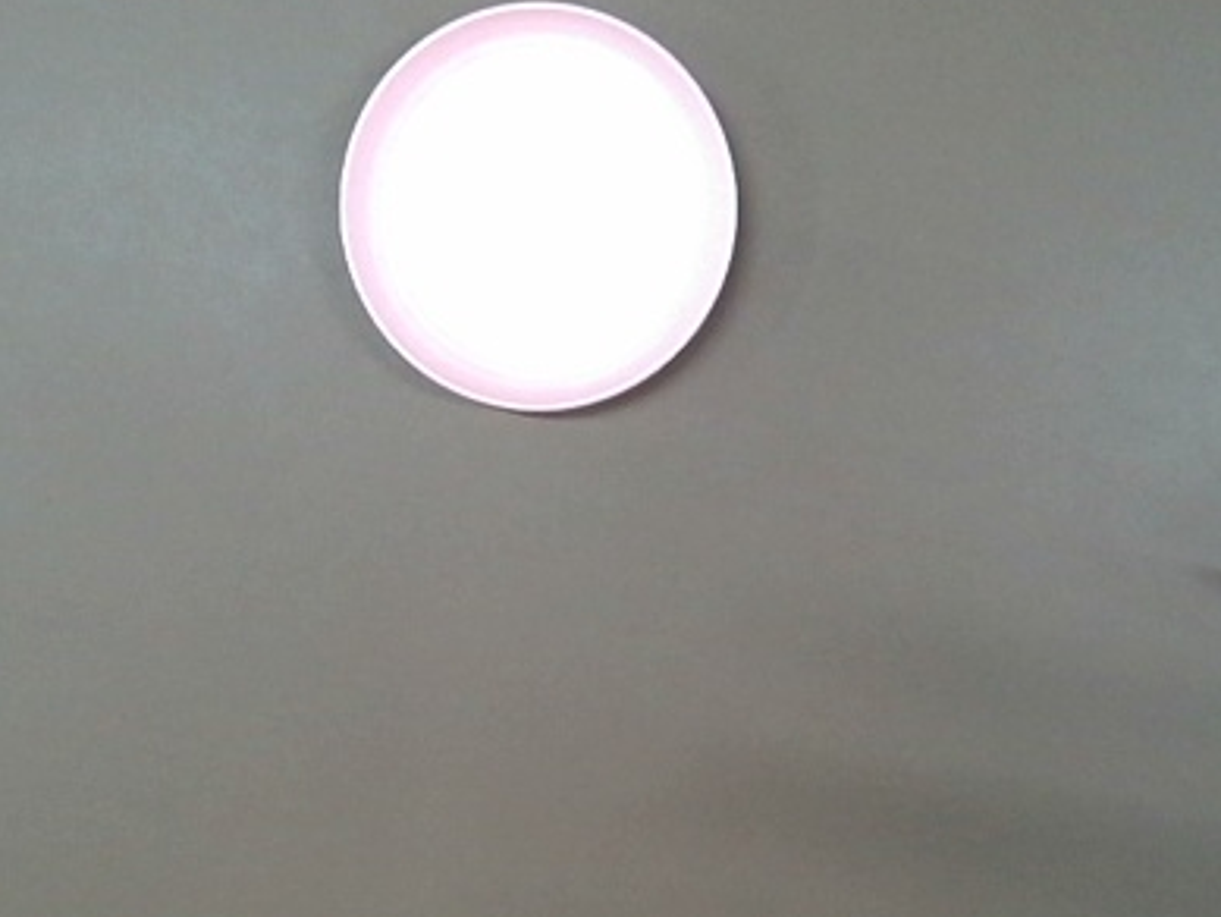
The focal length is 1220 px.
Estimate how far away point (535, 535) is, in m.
0.651
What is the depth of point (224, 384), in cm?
64.4
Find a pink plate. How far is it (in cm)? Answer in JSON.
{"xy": [541, 193], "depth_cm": 61.8}
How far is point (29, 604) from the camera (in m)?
0.664
